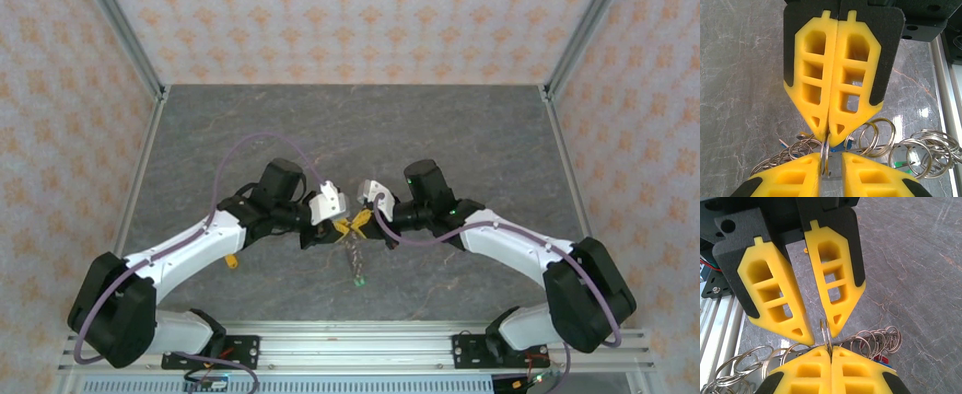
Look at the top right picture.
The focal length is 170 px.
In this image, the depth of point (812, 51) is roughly 88 mm.
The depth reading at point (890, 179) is 63 mm.
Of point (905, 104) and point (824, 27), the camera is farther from point (905, 104).
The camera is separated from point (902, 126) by 249 mm.
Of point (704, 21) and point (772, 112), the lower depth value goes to point (772, 112).
